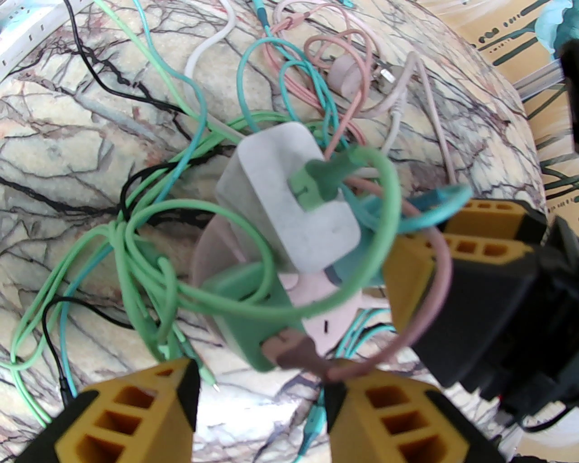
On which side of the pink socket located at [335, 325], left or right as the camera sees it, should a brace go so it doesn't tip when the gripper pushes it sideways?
right
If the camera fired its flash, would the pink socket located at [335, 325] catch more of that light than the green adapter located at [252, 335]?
no
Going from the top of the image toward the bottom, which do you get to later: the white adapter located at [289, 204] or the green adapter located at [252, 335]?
the green adapter
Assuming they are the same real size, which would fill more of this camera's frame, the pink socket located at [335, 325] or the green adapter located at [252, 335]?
the green adapter
